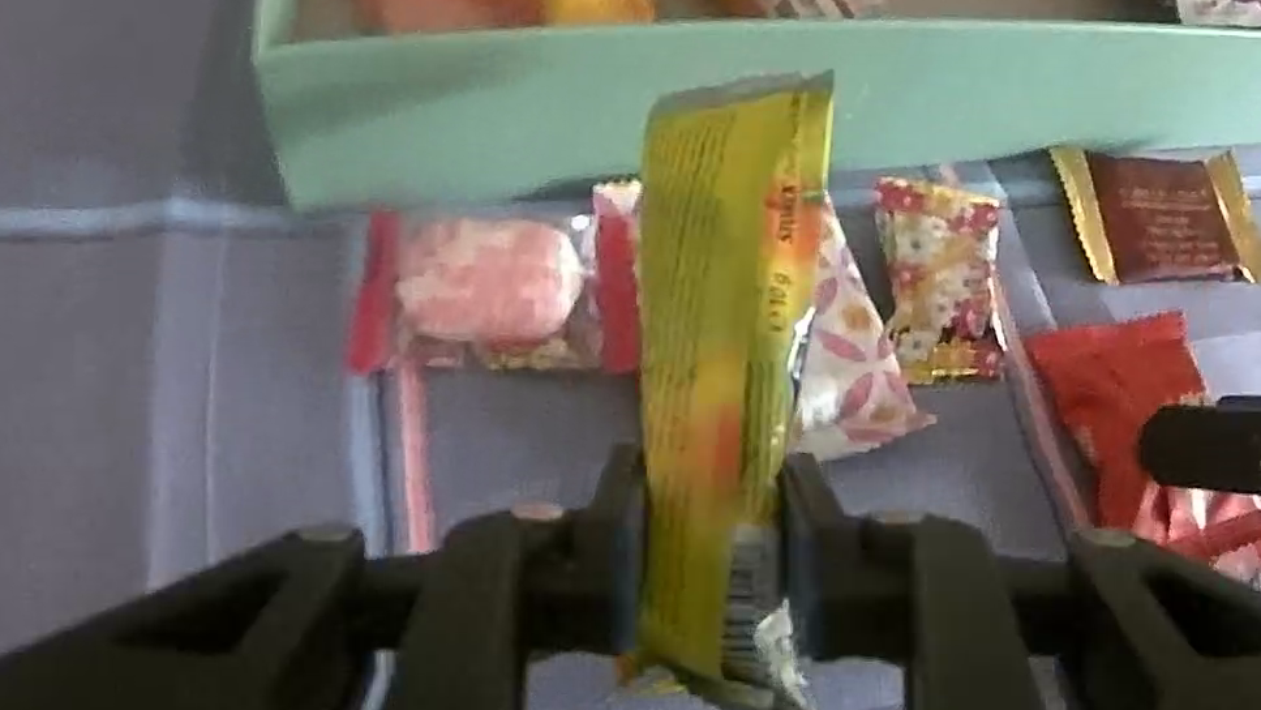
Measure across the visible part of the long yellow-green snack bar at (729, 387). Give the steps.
Real span: about 9.6 cm
Endpoints: (716, 702), (742, 82)
Span in pixels = sqrt((742 - 716)^2 + (702 - 82)^2) = 621 px
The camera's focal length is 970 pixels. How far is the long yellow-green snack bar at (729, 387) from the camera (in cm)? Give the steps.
Distance from the camera = focal length * real span / span in pixels = 970 * 9.6 / 621 = 15.0 cm
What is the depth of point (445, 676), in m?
0.069
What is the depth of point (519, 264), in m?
0.220
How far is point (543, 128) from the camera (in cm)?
22.1
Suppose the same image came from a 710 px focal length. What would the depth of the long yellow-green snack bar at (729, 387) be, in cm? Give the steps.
Distance from the camera = focal length * real span / span in pixels = 710 * 9.6 / 621 = 11.0 cm
